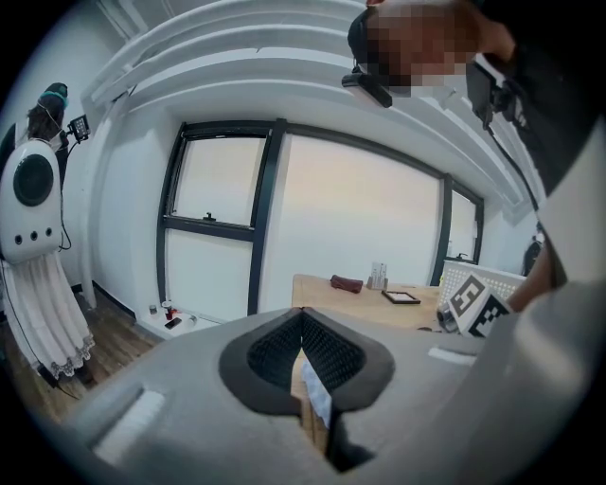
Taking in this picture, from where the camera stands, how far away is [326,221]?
1.06 metres

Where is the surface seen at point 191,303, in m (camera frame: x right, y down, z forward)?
(-1.004, 0.572, 1.046)

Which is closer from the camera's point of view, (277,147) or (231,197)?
(277,147)

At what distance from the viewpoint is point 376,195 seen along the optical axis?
1062 mm

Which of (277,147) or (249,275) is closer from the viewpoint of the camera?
(277,147)

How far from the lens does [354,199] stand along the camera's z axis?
105.5cm

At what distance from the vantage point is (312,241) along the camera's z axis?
106.6 centimetres

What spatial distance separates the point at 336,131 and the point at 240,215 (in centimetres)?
99.2

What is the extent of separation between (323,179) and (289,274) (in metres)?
0.77

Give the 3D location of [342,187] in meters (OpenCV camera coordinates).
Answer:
(0.307, -0.414, 1.043)

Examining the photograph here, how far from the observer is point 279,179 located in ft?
3.33

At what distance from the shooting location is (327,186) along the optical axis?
103.6 centimetres

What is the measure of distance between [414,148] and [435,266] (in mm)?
1126

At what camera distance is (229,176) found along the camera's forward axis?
3.227ft

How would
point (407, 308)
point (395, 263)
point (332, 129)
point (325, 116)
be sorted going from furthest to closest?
point (395, 263) → point (332, 129) → point (325, 116) → point (407, 308)

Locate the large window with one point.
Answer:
(312, 226)

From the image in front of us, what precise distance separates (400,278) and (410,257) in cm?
21.5

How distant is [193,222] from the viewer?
95.3cm
